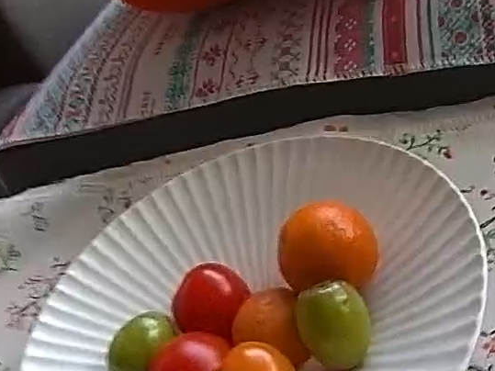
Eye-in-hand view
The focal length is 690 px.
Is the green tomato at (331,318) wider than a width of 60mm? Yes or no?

no

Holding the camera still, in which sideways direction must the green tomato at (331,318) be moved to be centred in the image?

left

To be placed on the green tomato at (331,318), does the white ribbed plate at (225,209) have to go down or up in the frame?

down

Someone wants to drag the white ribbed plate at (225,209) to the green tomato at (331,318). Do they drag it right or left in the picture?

right

